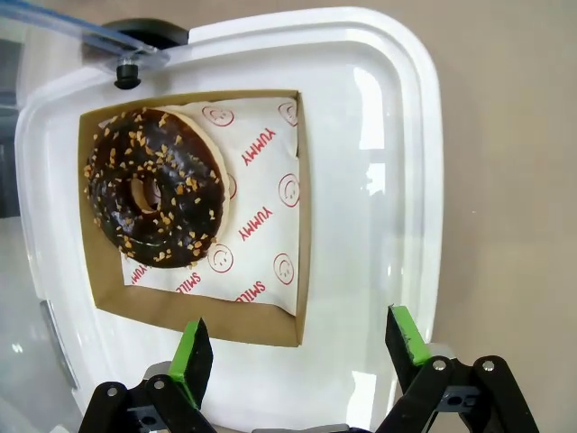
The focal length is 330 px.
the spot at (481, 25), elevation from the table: 0.0 centimeters
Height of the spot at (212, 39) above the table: 2.3 centimeters
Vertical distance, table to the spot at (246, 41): 2.0 centimeters
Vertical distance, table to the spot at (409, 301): 2.3 centimeters
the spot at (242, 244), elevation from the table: 0.0 centimeters
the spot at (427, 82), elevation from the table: 2.5 centimeters
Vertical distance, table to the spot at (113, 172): 3.9 centimeters
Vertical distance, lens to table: 18.0 centimeters
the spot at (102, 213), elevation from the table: 3.3 centimeters
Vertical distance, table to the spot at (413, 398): 10.9 centimeters
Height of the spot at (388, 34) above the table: 2.6 centimeters
